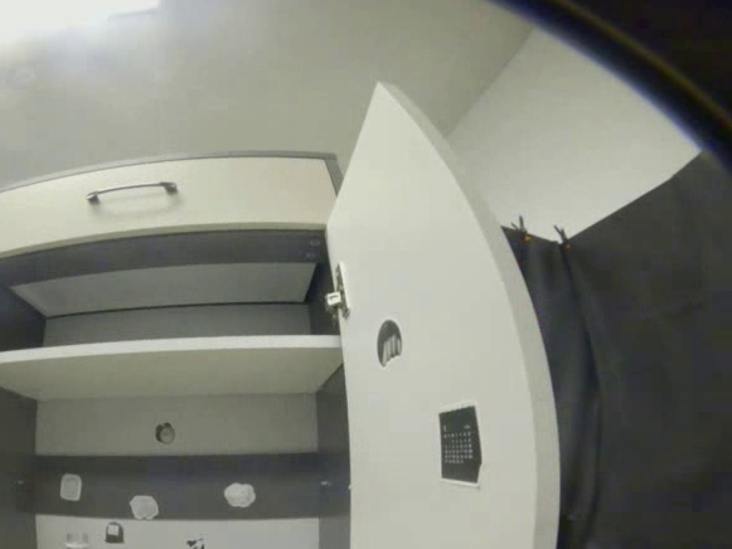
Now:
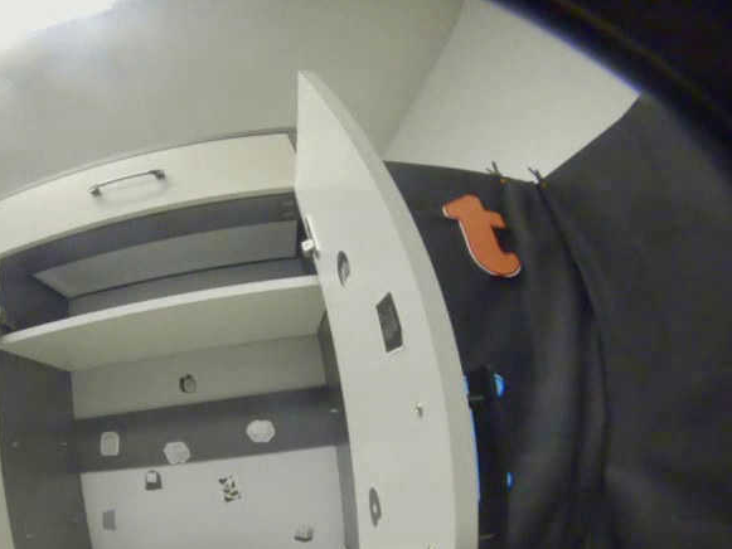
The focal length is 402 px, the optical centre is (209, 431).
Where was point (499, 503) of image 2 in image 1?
out of view
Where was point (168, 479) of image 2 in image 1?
[131, 533]
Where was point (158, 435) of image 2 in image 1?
[125, 485]
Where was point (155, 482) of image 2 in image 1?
[117, 536]
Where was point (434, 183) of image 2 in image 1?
hidden
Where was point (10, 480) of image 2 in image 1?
out of view
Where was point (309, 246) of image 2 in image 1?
[336, 299]
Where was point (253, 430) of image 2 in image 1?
[232, 492]
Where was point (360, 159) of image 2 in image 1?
[461, 206]
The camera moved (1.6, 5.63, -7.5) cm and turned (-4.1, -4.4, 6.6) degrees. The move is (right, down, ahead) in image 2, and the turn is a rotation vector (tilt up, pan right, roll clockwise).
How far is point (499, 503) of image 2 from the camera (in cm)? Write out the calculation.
Same point in image 1: out of view, so can't triangulate
Depth by eye ≈ 72.9 cm
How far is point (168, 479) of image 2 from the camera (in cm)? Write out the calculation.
Same point in image 1: (131, 533)
Lens distortion: too large to triangulate
Depth by eye ≈ 73.9 cm
